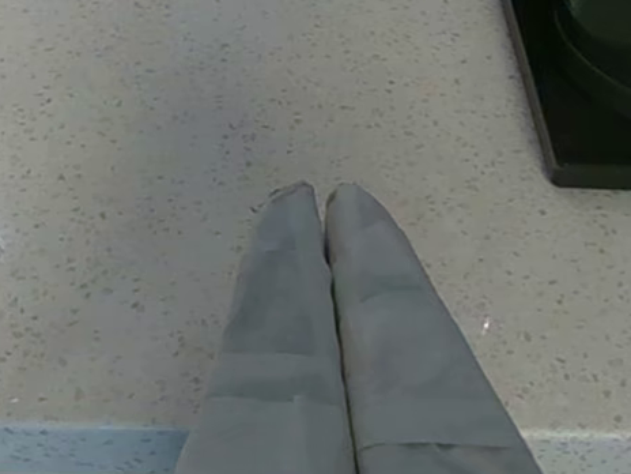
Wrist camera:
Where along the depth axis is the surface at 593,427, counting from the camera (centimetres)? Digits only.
32.3
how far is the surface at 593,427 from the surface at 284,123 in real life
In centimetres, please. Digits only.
19.3
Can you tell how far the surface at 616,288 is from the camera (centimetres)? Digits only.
36.7
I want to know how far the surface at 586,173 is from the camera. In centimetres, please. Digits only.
39.2
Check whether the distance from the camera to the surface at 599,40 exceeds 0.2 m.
yes
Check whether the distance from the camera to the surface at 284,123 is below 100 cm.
yes
